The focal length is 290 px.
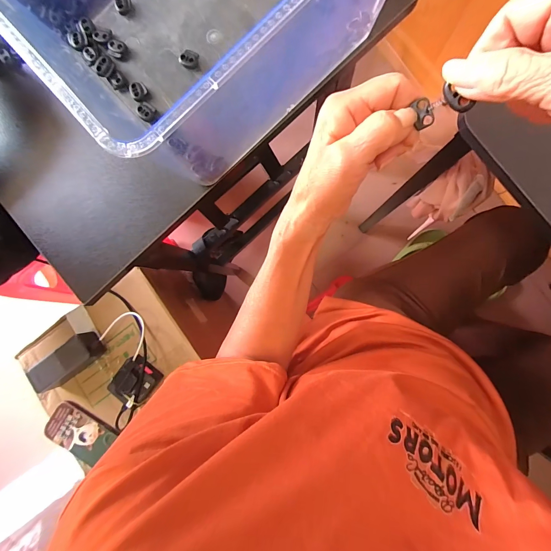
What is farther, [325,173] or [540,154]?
[540,154]

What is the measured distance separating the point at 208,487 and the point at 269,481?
0.114ft

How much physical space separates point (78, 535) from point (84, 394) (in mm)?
564

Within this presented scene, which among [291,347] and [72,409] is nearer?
[291,347]

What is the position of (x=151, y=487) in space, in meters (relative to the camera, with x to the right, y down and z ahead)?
(-0.066, 0.112, 0.154)

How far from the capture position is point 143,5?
0.335 m

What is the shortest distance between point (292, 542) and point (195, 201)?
295mm

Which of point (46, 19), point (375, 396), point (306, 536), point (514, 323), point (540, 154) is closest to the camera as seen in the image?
point (306, 536)

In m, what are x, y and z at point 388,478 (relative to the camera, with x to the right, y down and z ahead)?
(0.076, 0.137, 0.197)

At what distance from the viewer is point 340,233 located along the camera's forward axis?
102.6cm

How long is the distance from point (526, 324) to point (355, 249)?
60.7 centimetres

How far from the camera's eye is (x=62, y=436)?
1.878ft

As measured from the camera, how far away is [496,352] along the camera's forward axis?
0.637m

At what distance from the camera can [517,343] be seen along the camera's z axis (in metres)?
0.602

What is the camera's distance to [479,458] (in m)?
0.237

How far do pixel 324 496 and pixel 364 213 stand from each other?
95.1 centimetres

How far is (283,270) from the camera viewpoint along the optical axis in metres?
0.269

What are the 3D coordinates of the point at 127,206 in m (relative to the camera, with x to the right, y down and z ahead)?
(-0.164, -0.076, 0.324)

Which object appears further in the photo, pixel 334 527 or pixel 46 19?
pixel 46 19

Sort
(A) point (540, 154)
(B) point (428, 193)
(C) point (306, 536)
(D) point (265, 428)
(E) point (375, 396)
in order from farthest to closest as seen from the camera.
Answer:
(B) point (428, 193), (A) point (540, 154), (E) point (375, 396), (D) point (265, 428), (C) point (306, 536)

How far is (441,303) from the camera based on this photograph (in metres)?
0.449

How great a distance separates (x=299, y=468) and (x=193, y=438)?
0.068m

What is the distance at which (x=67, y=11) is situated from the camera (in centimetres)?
33.4
